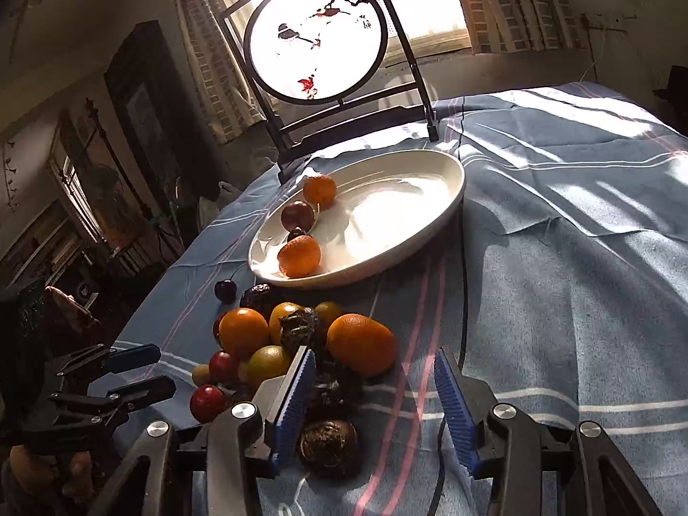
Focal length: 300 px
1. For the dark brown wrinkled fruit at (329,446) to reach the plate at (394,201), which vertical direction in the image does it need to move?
up
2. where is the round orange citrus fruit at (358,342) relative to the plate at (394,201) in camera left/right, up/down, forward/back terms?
left by 0.031 metres; down by 0.126 metres; back by 0.172 metres
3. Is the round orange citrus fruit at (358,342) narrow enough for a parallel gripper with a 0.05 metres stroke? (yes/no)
yes
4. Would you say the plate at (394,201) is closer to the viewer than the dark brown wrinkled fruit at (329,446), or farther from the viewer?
farther
